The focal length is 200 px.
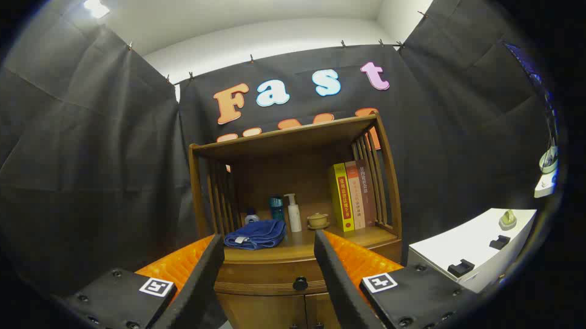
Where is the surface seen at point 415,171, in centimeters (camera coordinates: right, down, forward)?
(88.9, 6.3, 123.3)

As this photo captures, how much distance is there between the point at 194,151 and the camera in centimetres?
56.3

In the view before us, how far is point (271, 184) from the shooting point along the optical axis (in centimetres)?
88.1

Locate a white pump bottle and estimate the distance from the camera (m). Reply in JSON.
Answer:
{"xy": [294, 214], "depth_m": 0.813}

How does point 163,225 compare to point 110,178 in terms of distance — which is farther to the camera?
point 163,225

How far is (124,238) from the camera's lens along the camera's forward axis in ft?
1.801

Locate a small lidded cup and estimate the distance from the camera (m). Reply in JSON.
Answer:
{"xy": [318, 220], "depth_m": 0.762}

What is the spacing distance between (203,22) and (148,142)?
1.759 metres

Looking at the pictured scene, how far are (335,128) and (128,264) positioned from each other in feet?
3.318

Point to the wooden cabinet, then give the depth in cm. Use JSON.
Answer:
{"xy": [294, 270], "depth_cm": 46.8}

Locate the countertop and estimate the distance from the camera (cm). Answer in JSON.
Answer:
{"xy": [354, 236], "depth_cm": 59.1}

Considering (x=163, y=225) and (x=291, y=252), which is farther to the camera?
(x=163, y=225)

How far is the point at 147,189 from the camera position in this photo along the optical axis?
801 mm

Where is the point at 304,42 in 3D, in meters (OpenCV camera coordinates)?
(0.161, -1.349, 1.588)

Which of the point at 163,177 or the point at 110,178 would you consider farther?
the point at 163,177

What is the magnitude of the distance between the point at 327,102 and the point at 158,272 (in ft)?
4.754

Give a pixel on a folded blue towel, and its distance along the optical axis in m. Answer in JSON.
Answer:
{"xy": [256, 235], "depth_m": 0.614}

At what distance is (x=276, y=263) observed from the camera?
1.550ft

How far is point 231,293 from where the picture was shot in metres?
0.433

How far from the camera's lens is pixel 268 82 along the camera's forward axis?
4.618 ft

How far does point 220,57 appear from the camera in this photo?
1.566 meters

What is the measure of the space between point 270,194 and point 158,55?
7.700 ft
